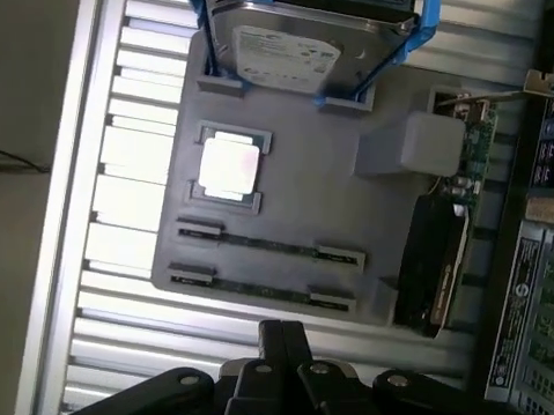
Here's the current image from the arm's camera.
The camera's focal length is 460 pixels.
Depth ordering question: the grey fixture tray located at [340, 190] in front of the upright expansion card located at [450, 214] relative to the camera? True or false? False
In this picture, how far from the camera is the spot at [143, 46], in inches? 14.1 in
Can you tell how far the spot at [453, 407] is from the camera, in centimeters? 9.4 cm
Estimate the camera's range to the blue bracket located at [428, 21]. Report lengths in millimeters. 202 mm
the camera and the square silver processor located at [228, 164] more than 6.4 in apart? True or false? True
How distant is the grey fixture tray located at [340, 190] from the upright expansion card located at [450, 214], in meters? 0.091 m
